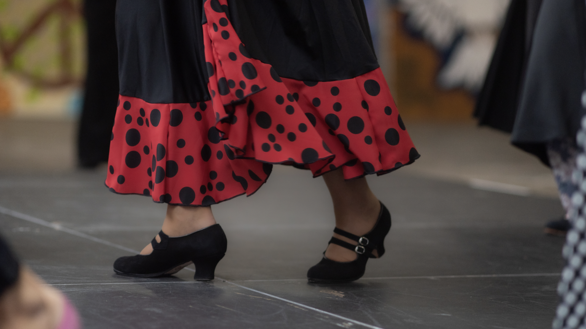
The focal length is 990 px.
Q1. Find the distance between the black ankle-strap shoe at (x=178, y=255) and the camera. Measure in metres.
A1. 1.970 metres

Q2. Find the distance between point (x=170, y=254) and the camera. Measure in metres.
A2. 1.970 metres

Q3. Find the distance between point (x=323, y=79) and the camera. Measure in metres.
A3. 1.965 metres

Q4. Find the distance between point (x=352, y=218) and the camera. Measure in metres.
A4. 2.042 metres

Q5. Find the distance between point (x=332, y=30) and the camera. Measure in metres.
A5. 1.971 metres

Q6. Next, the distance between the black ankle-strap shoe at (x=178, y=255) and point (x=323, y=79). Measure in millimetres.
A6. 453 millimetres

